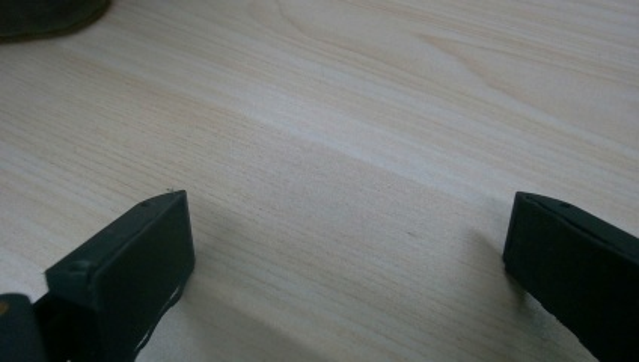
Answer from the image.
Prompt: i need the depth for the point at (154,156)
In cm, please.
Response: 12 cm.

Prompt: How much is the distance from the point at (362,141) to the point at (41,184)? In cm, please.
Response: 11 cm.

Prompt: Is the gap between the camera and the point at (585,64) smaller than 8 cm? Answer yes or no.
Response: No.

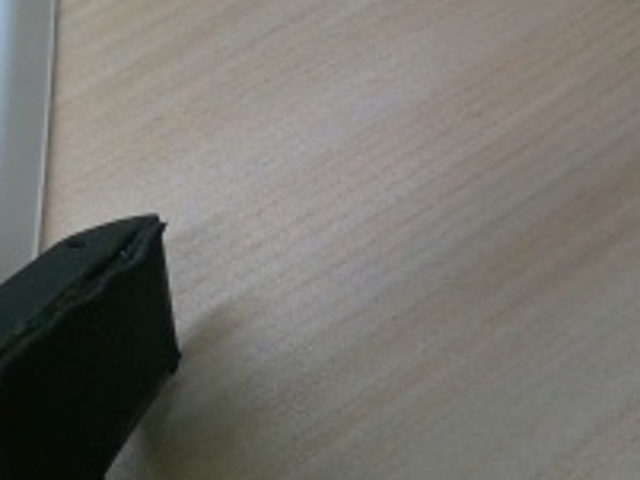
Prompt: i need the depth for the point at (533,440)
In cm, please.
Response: 9 cm.

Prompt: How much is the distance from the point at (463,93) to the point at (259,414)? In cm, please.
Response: 6 cm.

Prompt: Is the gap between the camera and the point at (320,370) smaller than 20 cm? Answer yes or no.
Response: Yes.

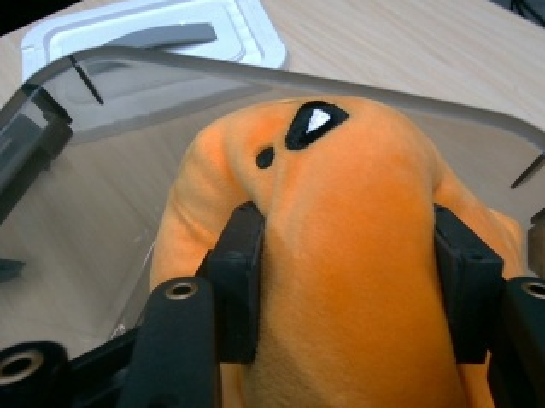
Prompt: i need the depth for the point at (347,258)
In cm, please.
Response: 7 cm.

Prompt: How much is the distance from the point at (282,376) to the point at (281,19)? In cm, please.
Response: 39 cm.

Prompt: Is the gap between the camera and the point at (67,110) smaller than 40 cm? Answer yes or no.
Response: Yes.

